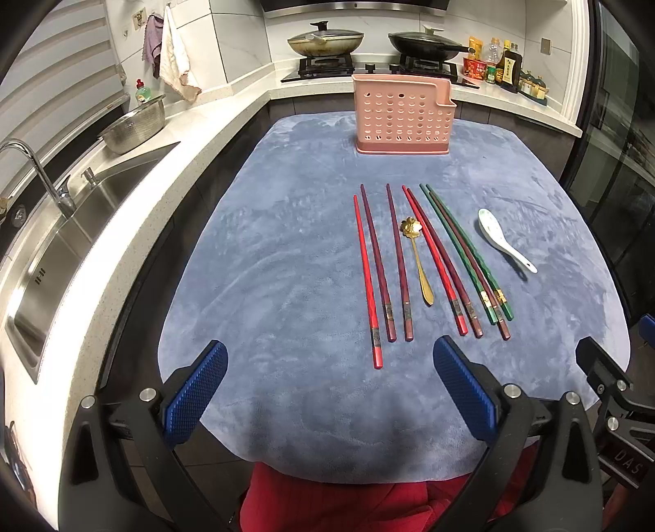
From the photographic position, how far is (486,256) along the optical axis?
0.273m

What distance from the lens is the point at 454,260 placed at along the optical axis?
276 mm

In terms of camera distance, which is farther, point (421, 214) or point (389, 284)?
point (421, 214)

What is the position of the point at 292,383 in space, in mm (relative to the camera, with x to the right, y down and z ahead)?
(-33, 109, 214)

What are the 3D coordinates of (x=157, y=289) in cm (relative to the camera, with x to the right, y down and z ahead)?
(-25.6, 3.6, 31.6)

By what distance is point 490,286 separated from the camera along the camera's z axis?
25.0cm

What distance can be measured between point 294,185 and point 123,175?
53.7 cm

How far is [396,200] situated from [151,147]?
0.647m

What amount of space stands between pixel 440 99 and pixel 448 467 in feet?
1.827

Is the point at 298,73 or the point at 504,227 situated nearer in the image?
the point at 504,227

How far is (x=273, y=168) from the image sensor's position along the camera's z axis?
16.89 inches

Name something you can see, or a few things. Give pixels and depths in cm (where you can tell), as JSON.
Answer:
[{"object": "gold flower-headed spoon", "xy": [416, 254], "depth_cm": 28.7}, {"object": "colander", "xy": [135, 127], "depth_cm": 50.5}, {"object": "pink perforated utensil holder", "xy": [403, 119], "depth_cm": 36.9}, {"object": "white ceramic spoon", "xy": [504, 242], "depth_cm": 27.0}, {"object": "steel sink", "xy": [70, 242]}]

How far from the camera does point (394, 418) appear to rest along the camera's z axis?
0.186m

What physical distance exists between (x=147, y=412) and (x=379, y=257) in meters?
0.265

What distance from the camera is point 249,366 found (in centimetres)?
22.6

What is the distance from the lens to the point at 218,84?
65.8cm

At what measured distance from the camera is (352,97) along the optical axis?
70.3 cm

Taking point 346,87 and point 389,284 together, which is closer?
point 389,284
